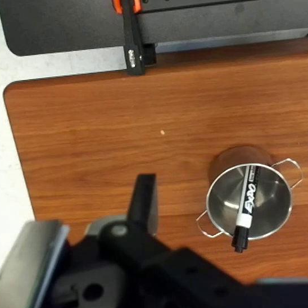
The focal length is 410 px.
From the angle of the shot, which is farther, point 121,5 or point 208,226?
point 208,226

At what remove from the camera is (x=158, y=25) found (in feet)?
1.571

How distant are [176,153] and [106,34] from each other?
16.6 centimetres

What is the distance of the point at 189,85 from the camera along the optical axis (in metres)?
0.485

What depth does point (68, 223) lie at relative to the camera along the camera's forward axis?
572 mm

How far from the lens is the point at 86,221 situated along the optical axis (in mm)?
567

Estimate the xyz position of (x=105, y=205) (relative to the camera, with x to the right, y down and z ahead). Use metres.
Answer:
(-0.063, 0.067, 0.554)

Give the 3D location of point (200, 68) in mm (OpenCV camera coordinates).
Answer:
(55, -100, 479)

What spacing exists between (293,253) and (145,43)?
33.2cm

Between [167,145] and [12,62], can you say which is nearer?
[167,145]

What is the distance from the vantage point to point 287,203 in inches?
17.64

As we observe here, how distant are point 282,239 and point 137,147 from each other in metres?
0.225

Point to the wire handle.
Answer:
(202, 230)

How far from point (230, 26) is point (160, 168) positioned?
192 millimetres

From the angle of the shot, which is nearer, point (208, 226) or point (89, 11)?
point (89, 11)

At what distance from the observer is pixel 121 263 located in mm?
109

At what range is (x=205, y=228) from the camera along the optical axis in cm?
54.5

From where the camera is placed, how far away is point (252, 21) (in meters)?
0.456
